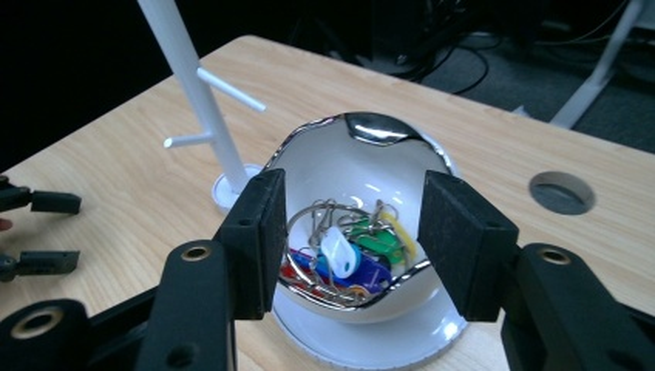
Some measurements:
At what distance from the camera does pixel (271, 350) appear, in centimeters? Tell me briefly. The depth is 23.7 cm.
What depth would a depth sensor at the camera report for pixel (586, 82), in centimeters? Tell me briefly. Estimated at 130.5 cm.
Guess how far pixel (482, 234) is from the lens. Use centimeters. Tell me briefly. The camera is 7.2 cm from pixel (482, 234).
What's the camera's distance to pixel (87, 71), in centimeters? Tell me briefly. 82.9 cm.
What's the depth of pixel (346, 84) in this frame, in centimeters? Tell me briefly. The depth is 44.7 cm.
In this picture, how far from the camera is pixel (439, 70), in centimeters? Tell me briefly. About 155.3 cm from the camera.
